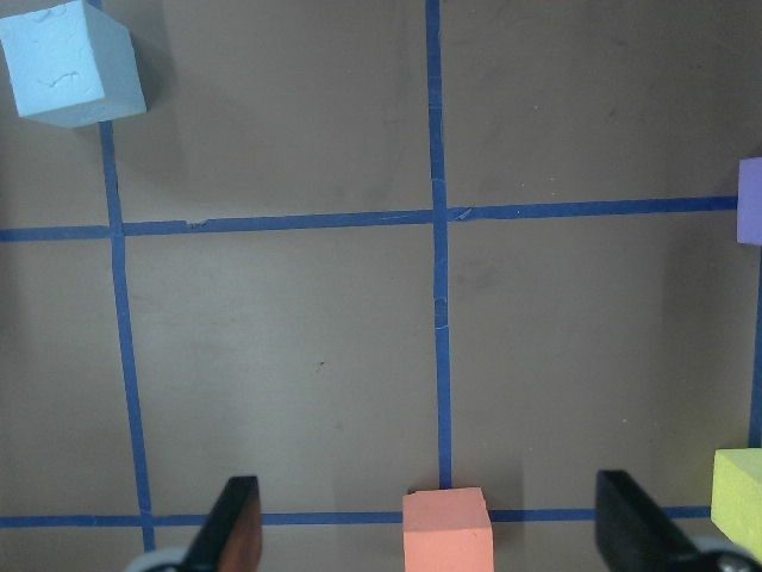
How far is it, along the gripper's heading, from the fingertips to the block at pixel 69,56, in millimeters?
207 millimeters.

From the wrist camera's point of view, how high or low is the block at pixel 69,56 relative to the gripper's aim, in millimeters?
Up by 180 millimeters.

The block at pixel 69,56 — left of the gripper or not? Yes or no?
Yes.

